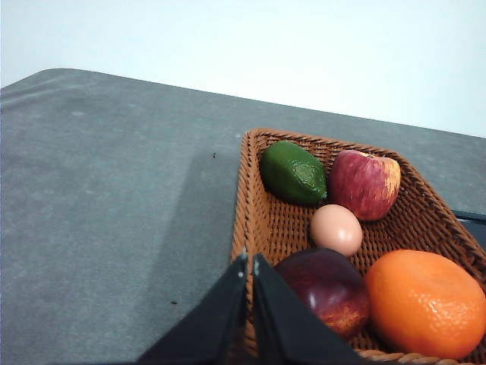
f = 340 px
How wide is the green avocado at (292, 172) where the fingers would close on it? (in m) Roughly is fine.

Edge to edge, the green avocado at (292, 172) spans 0.06 meters.

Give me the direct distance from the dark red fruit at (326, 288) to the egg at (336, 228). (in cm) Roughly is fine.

The dark red fruit at (326, 288) and the egg at (336, 228) are 10 centimeters apart.

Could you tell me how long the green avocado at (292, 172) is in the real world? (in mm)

Taking its longest dimension, the green avocado at (292, 172) measures about 84 millimeters.

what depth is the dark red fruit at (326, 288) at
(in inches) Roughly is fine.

From the lens, the dark red fruit at (326, 288) is about 8 inches away.

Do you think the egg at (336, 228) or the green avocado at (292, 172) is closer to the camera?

In the depth comparison of the egg at (336, 228) and the green avocado at (292, 172), the closer one is the egg.

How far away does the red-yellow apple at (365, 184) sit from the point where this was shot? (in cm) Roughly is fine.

From the lens, the red-yellow apple at (365, 184) is about 34 centimeters away.

